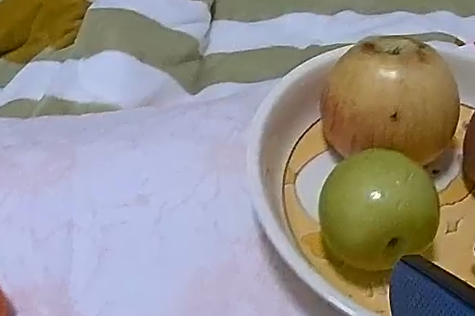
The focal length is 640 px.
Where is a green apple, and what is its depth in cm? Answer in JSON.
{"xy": [377, 203], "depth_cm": 25.7}
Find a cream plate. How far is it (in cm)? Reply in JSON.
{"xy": [292, 158], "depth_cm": 33.0}
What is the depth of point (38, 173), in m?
0.333
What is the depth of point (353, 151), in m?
0.309
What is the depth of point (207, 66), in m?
0.705
